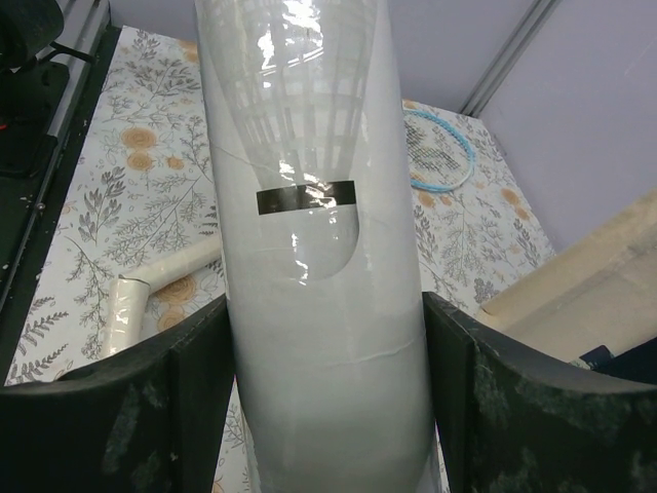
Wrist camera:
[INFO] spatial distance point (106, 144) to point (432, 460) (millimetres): 494
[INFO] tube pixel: (318, 308)
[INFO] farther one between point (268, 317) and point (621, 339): point (621, 339)
